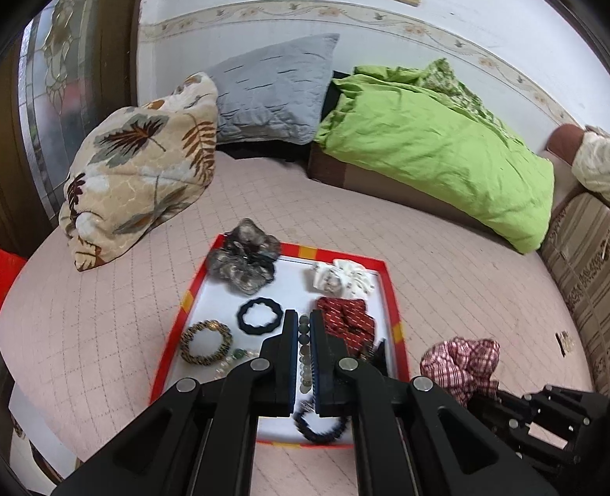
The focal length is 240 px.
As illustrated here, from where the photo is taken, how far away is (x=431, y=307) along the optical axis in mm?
342

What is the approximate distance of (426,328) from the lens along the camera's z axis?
310 millimetres

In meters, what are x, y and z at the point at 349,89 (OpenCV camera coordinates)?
(0.125, -0.445, 0.559)

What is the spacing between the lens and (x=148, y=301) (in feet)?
0.888

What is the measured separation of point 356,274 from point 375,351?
0.117 m

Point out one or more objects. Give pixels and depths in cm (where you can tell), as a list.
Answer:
- pale green bead bracelet [304, 347]
- green quilt [428, 143]: 45.5 cm
- red-rimmed white tray [389, 299]: 31.9 cm
- white scrunchie [344, 277]: 28.8 cm
- grey pillow [272, 96]: 49.4 cm
- gold bead bracelet [205, 342]

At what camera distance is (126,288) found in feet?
0.910

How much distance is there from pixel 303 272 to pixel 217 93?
0.575m

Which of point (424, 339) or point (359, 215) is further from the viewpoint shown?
point (359, 215)

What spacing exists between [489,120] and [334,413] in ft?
3.119

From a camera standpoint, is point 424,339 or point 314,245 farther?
point 314,245

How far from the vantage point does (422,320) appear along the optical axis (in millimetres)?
320

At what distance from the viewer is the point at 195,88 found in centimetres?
51.5

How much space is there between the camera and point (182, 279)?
311 millimetres

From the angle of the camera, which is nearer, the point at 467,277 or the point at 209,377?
the point at 209,377

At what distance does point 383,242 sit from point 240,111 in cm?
46.5

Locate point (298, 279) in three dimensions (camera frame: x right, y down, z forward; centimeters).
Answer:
(-0.9, 4.5, 33.9)

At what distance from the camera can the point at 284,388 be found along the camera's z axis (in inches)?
2.76
